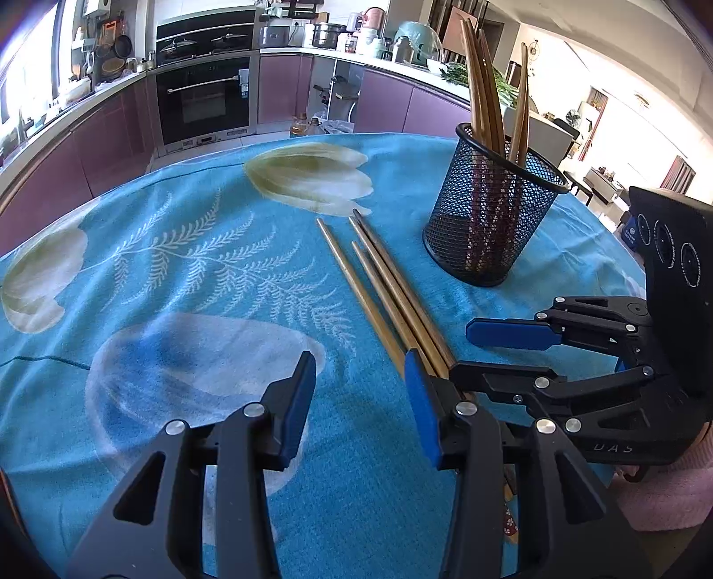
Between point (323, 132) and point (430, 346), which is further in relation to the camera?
point (323, 132)

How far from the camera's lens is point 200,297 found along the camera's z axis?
148mm

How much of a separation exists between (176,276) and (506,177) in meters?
0.215

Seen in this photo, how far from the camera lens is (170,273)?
0.154 metres

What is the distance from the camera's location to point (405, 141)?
1.075 feet

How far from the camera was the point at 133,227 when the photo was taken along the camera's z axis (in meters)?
0.165

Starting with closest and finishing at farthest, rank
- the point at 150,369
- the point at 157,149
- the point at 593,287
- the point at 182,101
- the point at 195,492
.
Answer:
the point at 195,492 → the point at 150,369 → the point at 593,287 → the point at 182,101 → the point at 157,149

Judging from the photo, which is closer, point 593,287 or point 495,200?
point 495,200

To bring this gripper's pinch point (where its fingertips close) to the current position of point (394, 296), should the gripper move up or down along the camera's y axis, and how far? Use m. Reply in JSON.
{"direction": "up", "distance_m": 0.029}

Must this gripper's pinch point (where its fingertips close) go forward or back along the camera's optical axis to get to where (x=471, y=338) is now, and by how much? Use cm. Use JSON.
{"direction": "forward", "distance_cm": 3.0}

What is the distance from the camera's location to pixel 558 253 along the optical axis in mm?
252

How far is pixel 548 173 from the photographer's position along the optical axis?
0.162 metres

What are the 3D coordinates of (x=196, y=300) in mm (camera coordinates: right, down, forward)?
(-99, 8, 146)

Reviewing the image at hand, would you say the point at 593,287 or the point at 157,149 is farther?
the point at 157,149

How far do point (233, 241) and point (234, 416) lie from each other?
142 mm

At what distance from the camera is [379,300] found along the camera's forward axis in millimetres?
171

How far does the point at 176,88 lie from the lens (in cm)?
128.4

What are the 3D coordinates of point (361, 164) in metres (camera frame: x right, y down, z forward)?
(0.002, -0.134, 0.277)

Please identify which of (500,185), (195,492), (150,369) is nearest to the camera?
(195,492)

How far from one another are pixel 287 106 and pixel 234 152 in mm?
2234

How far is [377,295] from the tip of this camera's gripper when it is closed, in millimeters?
54

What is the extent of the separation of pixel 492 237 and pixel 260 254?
0.519 ft

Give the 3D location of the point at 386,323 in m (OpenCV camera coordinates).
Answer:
(0.016, 0.021, 0.161)

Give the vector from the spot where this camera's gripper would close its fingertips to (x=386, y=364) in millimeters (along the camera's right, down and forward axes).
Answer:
(15, 7, 14)

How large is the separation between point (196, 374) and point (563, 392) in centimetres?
17.5

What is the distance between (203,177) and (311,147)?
120mm

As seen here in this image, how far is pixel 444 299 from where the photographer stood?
0.181 m
